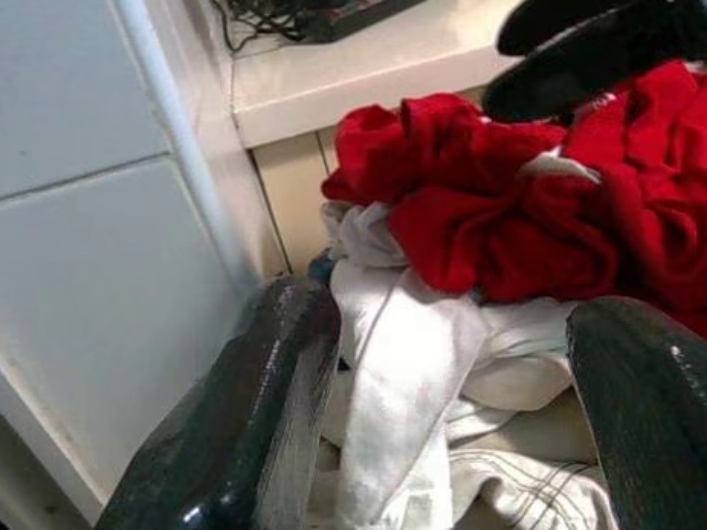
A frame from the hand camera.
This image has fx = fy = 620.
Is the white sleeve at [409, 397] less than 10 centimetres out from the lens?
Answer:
no
